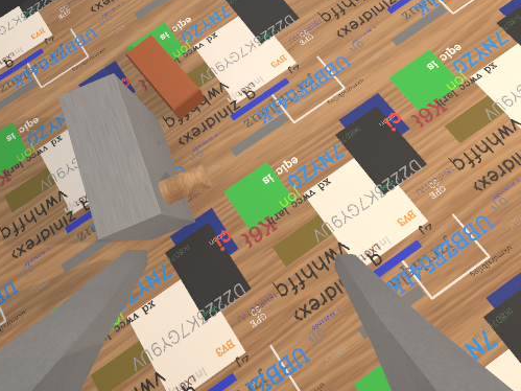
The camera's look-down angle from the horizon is 80 degrees.
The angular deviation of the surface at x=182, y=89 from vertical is 90 degrees.
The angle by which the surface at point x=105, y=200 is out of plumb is 90 degrees.
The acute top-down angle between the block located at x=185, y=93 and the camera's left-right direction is 50 degrees.
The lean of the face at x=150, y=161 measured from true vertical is 0 degrees.
